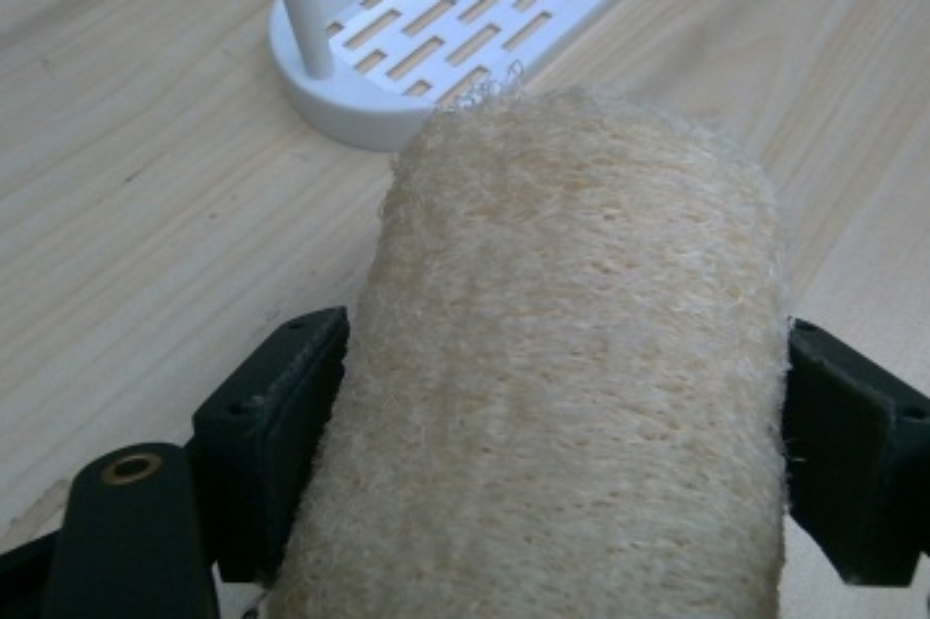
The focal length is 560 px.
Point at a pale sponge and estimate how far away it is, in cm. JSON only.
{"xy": [547, 483], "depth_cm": 5.5}
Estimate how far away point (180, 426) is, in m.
0.125
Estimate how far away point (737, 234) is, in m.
0.071
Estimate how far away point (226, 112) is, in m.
0.159
